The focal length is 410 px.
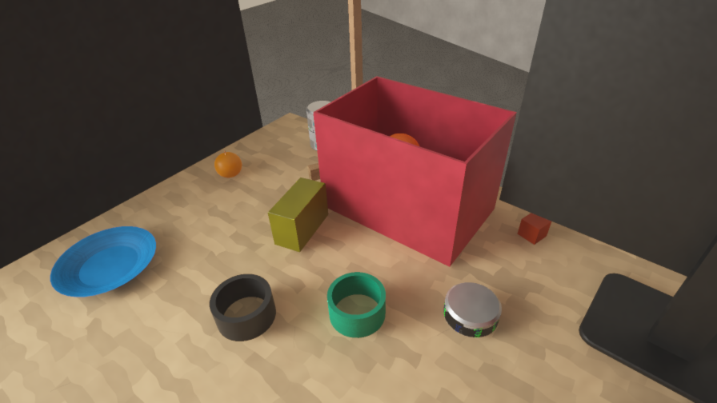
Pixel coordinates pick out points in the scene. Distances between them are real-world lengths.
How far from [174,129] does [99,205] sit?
269mm

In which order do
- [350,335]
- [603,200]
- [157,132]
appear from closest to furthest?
[603,200]
[350,335]
[157,132]

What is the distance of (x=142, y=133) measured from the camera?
1.055 metres

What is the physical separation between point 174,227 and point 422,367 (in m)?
0.565

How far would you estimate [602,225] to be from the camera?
0.587m

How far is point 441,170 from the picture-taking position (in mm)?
636

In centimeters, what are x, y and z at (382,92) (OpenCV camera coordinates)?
(5.2, -23.2, 87.5)

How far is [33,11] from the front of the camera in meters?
0.792

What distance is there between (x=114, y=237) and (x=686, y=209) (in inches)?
36.68

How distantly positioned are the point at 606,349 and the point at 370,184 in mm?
444

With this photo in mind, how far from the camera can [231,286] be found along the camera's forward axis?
67.0cm

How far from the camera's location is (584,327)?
623 mm

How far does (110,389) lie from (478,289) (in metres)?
0.557

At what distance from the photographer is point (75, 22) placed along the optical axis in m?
0.854

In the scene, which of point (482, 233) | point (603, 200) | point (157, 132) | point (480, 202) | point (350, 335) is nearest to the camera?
point (603, 200)

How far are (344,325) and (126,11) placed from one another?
0.845 m

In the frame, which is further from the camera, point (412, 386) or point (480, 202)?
point (480, 202)

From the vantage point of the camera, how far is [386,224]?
78.4 centimetres

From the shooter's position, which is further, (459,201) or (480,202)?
(480,202)

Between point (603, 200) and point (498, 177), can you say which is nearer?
point (603, 200)

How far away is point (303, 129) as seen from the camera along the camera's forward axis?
1.150 meters

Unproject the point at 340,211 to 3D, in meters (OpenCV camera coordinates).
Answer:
(-0.037, 0.021, 0.855)

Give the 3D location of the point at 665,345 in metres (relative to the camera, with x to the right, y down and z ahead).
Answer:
(0.436, 0.204, 0.587)
